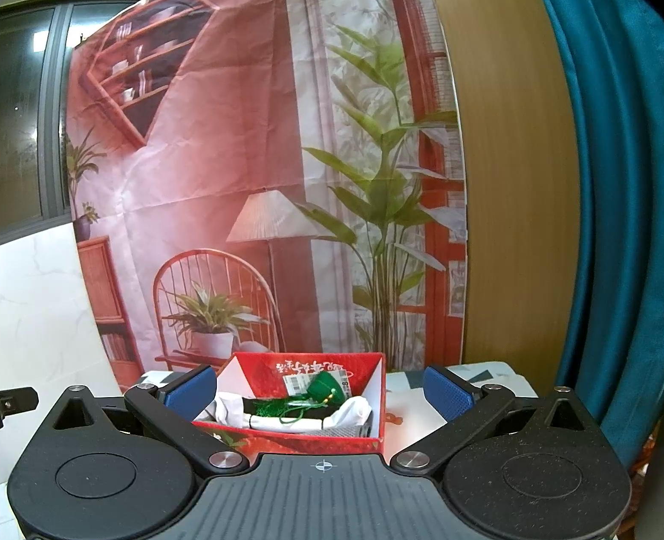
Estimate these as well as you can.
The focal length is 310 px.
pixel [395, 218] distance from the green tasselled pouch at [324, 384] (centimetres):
42.8
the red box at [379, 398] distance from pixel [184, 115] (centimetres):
84.8
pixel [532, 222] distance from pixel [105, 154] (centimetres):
126.0
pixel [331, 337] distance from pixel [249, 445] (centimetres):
48.9
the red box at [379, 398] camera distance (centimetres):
45.8
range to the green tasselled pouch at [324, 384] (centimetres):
56.9
